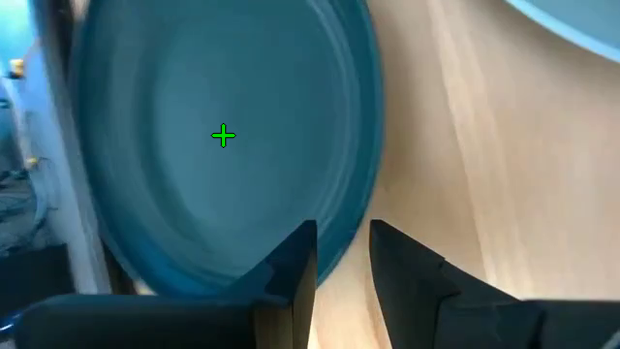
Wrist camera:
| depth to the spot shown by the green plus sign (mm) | 163 |
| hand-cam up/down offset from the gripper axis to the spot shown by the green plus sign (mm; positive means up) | 20 |
